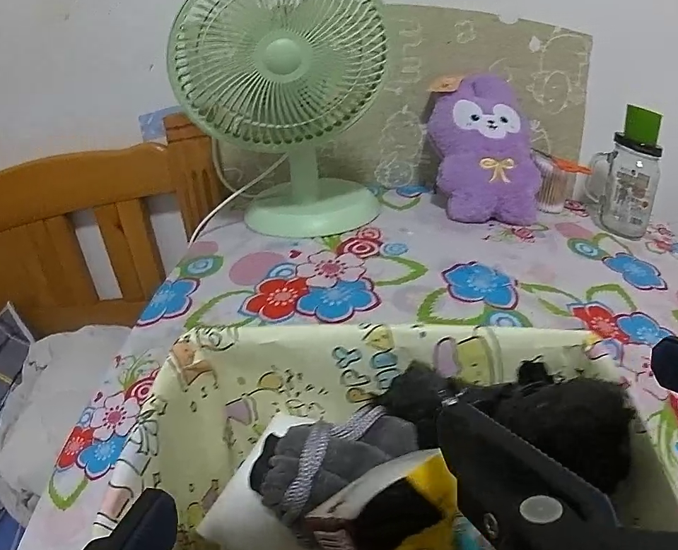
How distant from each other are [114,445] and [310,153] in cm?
39.8

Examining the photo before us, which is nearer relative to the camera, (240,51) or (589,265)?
(240,51)

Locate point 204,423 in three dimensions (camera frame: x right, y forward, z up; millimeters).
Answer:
(-62, 184, -66)

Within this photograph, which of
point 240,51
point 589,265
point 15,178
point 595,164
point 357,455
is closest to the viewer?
point 357,455

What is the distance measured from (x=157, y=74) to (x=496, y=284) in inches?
21.89

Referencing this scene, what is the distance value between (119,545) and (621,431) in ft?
0.500

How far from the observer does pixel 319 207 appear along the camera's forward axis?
529 millimetres

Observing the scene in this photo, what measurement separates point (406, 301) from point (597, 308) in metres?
0.189

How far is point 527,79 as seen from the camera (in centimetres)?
56.7

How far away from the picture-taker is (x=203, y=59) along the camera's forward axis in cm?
37.1

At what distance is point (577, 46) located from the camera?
528 millimetres

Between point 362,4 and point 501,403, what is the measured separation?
1.261 ft

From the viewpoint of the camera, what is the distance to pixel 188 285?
0.426 m

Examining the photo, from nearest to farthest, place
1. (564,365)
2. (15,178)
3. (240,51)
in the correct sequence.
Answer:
(564,365) < (240,51) < (15,178)

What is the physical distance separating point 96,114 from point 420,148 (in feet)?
1.679

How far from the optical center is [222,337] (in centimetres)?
18.5

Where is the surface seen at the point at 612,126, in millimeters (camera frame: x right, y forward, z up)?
(434, 582, 270)

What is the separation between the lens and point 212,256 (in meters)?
0.479

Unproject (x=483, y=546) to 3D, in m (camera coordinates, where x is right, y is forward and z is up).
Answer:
(0.045, 0.109, -0.081)

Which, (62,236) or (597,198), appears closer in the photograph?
(597,198)

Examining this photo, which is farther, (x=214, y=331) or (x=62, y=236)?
(x=62, y=236)

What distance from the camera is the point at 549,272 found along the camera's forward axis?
42.5 centimetres

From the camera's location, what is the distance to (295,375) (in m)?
0.191
